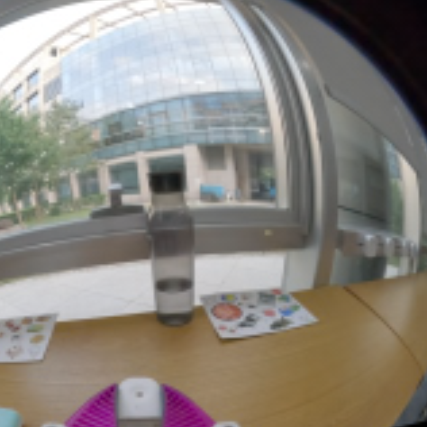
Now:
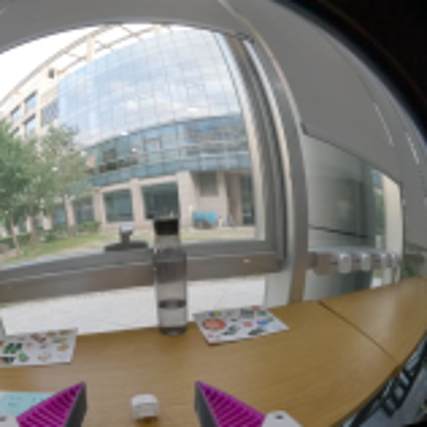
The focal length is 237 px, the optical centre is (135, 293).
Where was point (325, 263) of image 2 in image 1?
[352, 243]
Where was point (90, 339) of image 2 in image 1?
[70, 328]
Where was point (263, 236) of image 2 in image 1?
[286, 206]
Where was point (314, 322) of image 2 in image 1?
[345, 314]
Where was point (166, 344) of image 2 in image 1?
[165, 338]
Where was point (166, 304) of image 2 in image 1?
[165, 284]
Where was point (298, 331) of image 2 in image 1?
[328, 324]
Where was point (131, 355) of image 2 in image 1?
[118, 353]
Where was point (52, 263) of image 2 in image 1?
[28, 235]
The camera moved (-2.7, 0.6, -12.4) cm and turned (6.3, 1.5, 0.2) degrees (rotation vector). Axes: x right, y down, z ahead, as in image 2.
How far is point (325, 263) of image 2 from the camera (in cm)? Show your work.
In image 1: (352, 243)
Lens distortion: too large to triangulate
Depth by eye ≈ 59.4 cm
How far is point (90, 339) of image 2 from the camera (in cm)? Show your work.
In image 1: (70, 328)
Lens distortion: small
Corrected for the turn = (70, 328) rotated by (-6.3, -1.5, -0.2) degrees = (62, 356)
Disparity in x = 62 − 90 = -28 px
Pixels from centre = 62 − 135 = -73 px
Depth = (focal length × move right − pixels from centre × move ahead) / disparity = (237 × (-2.7) − (-73) × (-12.4)) / (-28) = (-639.9 − 905.2) / (-28) = -1545.1 / (-28) = 55.2 cm
